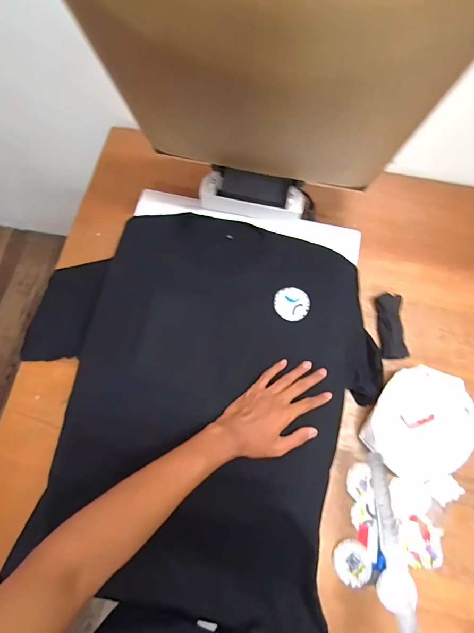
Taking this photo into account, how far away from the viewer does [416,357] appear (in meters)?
0.689

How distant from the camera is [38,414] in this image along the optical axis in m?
0.668

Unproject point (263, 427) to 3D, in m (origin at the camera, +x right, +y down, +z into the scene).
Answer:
(0.037, 0.158, 0.528)

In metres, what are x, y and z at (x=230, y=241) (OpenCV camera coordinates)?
(-0.012, -0.133, 0.656)

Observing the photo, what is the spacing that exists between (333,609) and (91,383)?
0.538m

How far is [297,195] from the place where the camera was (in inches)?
25.68

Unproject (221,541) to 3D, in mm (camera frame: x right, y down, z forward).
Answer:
(-28, 398, 657)

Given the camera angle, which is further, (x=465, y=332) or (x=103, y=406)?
(x=465, y=332)

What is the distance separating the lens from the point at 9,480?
25.04 inches

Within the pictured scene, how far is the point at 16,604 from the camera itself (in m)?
0.293

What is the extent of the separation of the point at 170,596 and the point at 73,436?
314 mm

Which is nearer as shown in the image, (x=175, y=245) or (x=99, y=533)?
(x=99, y=533)

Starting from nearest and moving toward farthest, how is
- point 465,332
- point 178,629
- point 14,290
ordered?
point 178,629, point 465,332, point 14,290

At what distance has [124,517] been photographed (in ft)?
1.253

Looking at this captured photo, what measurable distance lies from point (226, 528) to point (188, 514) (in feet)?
0.233

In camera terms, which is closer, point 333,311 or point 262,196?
point 333,311

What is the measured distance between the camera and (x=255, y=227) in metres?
0.664

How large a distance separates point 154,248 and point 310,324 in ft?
0.966

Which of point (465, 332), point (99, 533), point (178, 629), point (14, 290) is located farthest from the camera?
point (14, 290)

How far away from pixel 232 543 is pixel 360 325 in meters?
0.455

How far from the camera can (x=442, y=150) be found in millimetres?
871

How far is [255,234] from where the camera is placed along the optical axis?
0.660 metres

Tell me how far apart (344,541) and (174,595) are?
0.298 metres
